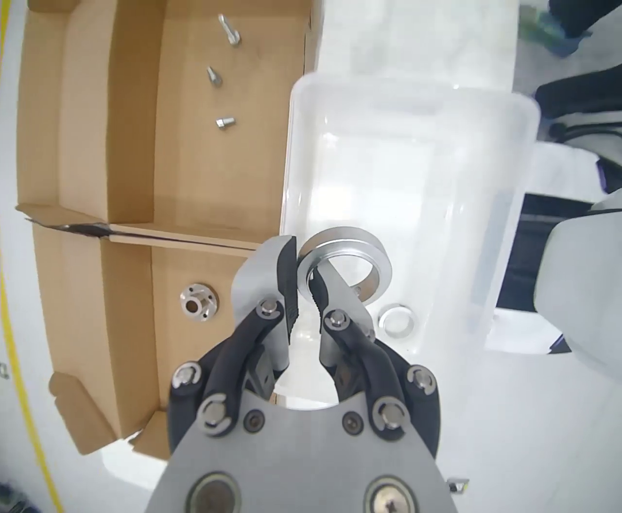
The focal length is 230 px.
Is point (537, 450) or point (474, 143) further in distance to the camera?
point (537, 450)

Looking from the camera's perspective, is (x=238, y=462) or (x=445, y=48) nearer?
(x=238, y=462)

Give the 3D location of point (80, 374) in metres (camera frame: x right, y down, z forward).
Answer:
(-0.414, 0.214, 0.401)

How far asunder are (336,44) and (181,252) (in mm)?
328

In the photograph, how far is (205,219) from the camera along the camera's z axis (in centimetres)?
31.5

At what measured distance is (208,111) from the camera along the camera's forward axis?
288 mm

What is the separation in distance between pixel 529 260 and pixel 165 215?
1.744ft

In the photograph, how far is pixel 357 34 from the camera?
253mm

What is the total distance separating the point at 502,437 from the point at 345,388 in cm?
167.5

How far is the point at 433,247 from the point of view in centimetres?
28.5

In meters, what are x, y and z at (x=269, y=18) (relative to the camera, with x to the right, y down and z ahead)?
(-0.040, -0.288, 0.259)

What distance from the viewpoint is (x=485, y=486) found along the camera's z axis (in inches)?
45.89

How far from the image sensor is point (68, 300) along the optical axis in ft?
1.080

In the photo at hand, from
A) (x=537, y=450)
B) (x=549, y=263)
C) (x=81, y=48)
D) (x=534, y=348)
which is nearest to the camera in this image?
(x=81, y=48)

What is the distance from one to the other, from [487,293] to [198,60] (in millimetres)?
419

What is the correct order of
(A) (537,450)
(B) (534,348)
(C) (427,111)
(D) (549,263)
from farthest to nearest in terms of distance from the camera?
(A) (537,450), (B) (534,348), (D) (549,263), (C) (427,111)

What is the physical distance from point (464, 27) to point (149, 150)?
41.4cm

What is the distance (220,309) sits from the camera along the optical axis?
1.094 ft

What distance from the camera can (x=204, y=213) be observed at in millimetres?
313

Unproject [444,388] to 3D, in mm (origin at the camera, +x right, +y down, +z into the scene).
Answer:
(173, 158, 274)

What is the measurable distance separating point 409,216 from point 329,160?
12.0 cm

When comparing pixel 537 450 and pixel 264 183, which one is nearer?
pixel 264 183

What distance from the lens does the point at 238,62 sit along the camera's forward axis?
0.273 metres
